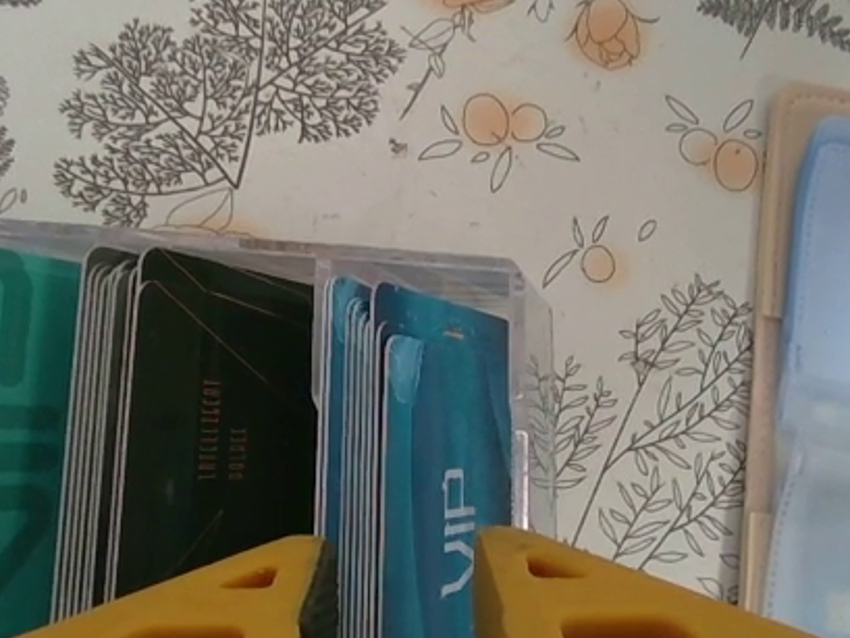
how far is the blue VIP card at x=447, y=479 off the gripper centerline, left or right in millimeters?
Looks like 8 mm to the right.

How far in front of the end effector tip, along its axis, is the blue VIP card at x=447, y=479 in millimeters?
About 38 mm, forward only.

